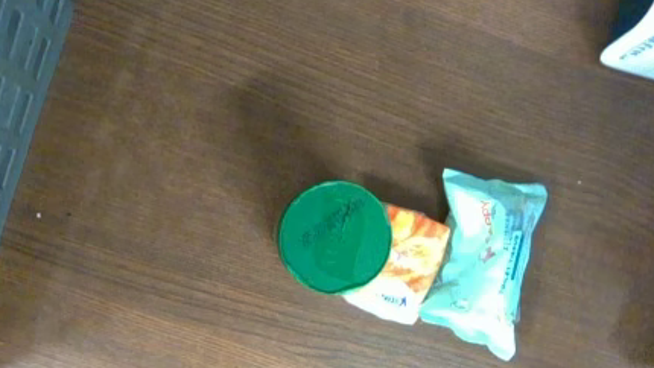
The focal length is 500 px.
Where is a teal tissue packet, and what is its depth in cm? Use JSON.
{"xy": [484, 260], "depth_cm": 34.0}
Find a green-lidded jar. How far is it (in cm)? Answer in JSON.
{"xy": [335, 236], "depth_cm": 28.5}
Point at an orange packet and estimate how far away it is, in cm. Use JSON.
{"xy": [408, 260], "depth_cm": 33.6}
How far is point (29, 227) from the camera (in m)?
0.36
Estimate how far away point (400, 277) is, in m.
0.34
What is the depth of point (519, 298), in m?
0.37
